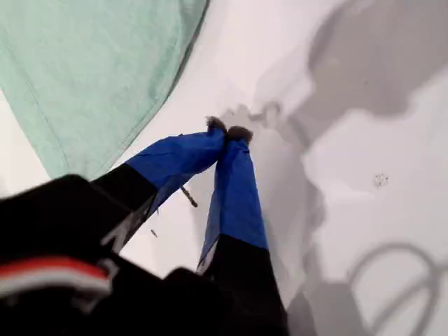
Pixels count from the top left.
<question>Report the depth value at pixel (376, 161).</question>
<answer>0.175 m</answer>
